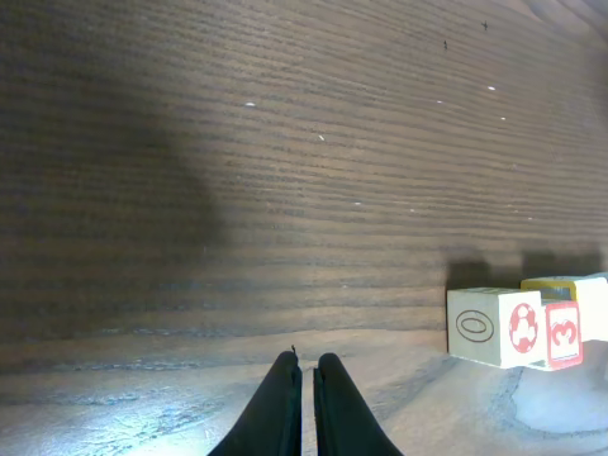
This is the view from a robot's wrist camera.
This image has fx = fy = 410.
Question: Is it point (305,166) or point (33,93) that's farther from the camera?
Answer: point (305,166)

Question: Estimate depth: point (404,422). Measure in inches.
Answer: around 7.0 inches

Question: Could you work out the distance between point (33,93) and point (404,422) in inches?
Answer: around 7.2 inches

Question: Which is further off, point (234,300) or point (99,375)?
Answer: point (234,300)

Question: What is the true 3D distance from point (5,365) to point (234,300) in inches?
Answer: around 2.6 inches

